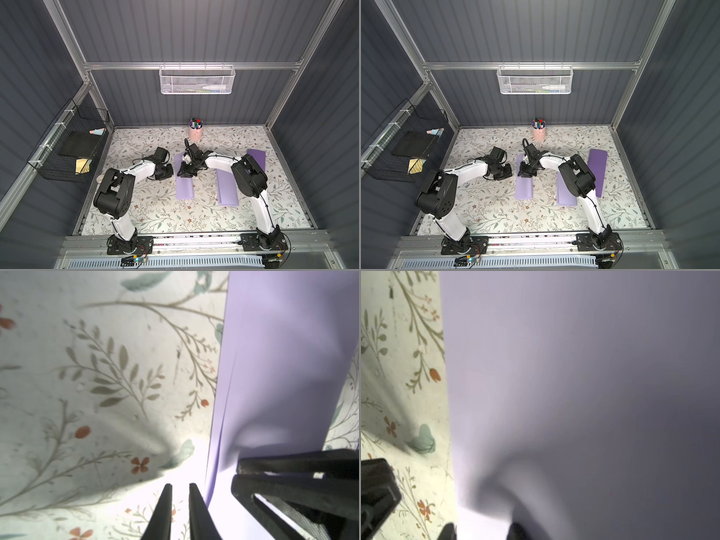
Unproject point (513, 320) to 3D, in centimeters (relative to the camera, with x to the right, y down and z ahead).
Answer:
(-0.8, -2.2, 6.6)

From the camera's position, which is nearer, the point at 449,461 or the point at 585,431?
the point at 585,431

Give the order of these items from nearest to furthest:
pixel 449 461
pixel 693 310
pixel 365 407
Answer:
1. pixel 693 310
2. pixel 449 461
3. pixel 365 407

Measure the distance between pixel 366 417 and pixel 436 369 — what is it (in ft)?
0.283

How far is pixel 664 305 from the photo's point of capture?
54mm

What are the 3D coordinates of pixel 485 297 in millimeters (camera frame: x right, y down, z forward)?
(-16, -29, 68)

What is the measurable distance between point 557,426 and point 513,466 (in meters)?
0.025

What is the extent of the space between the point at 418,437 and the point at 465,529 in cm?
4.9

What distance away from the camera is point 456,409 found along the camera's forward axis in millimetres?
92

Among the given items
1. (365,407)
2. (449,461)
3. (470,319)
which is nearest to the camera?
(470,319)

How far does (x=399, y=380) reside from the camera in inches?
4.10

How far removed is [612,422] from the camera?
0.066 m

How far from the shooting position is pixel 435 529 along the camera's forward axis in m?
0.135

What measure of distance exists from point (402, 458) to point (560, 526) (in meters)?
0.096

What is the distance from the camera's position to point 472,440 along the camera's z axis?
0.093 metres

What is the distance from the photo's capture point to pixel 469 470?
0.329ft

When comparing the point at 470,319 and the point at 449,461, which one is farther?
the point at 449,461

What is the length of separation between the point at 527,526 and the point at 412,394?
7.2 centimetres

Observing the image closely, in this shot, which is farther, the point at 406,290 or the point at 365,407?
the point at 365,407

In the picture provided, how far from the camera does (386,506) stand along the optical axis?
0.311ft

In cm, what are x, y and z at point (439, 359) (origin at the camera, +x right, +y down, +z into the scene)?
(-3.9, -1.7, 8.7)

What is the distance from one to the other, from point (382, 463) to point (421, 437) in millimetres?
22

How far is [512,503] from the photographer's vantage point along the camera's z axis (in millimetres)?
94
